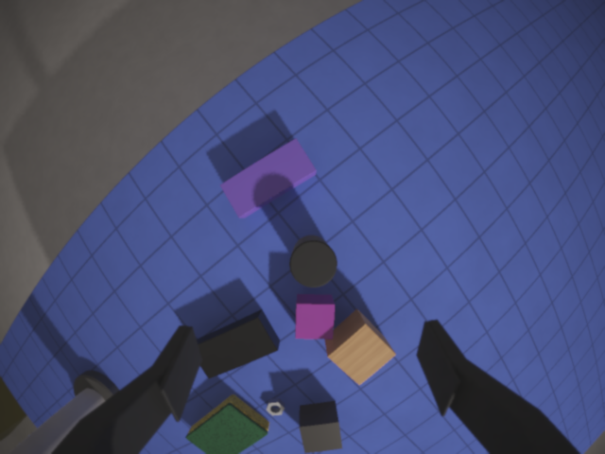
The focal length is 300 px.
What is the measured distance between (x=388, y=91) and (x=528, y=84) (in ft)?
0.74

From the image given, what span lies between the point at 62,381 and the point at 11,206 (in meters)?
1.46

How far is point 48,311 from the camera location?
0.32 metres

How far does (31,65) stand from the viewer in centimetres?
105.2

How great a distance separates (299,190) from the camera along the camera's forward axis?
12.22 inches

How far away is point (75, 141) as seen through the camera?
1.06 m

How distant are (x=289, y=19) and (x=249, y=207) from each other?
1.14 metres

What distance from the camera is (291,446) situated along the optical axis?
32.0cm

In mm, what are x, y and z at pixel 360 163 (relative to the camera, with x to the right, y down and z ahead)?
(62, -68, 309)

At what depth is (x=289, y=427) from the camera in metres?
0.32

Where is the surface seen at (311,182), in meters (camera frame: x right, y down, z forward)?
(0.009, -0.047, 0.310)

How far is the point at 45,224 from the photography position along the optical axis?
42.45 inches

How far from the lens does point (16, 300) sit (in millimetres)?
1093

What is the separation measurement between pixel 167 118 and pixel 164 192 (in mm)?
929

